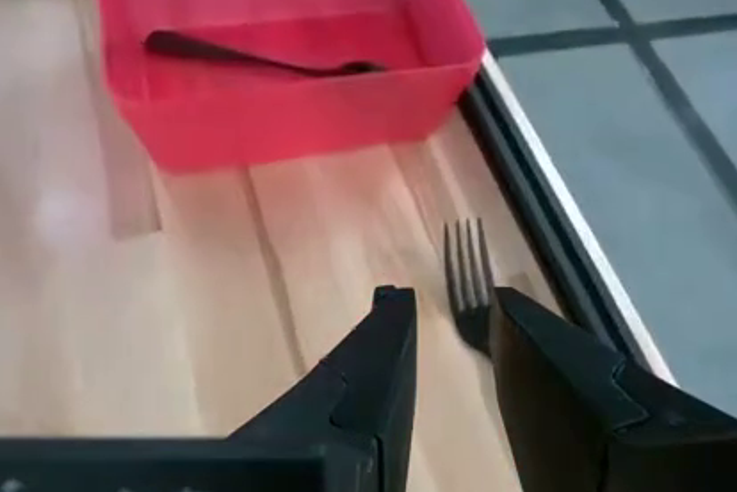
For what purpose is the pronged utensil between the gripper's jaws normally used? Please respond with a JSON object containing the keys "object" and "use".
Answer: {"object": "fork", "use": "eating food"}
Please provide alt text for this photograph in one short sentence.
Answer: A black gripper is positioned around a fork on a wooden surface, near a pinkish-red container holding a dark utensil.
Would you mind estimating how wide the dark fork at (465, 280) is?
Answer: 2.6cm, roughly.
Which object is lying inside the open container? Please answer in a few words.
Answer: A dark, long-handled utensil
